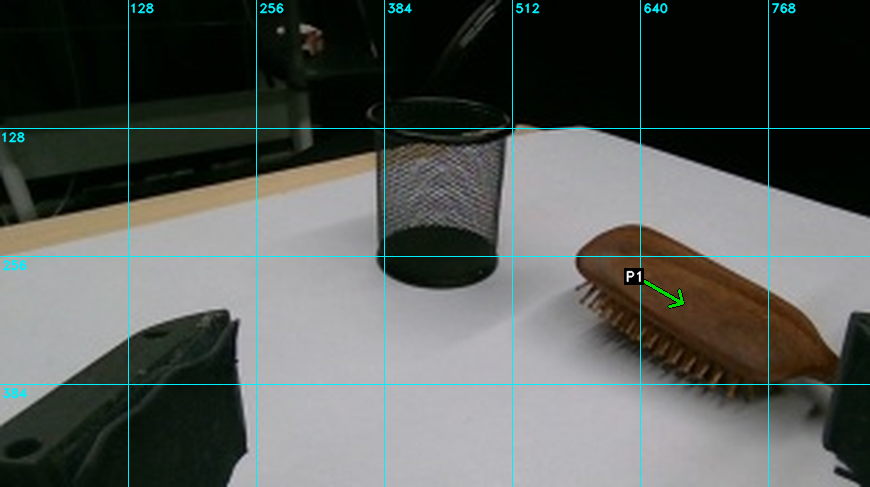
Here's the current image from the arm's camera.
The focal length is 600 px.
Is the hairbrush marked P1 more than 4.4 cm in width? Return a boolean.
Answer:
True
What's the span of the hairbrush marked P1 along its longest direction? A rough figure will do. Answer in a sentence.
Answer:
The maximum extent of the hairbrush marked P1 is roughly 14 cm.
